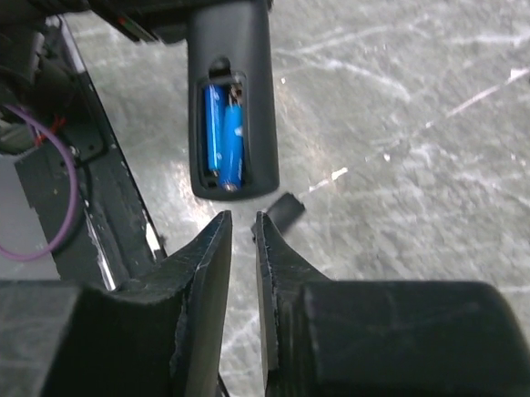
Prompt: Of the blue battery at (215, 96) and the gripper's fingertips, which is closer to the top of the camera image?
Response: the blue battery at (215, 96)

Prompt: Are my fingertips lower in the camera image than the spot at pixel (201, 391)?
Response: no

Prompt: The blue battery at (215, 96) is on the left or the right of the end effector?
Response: left

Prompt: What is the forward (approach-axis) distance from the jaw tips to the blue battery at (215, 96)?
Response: 65 mm

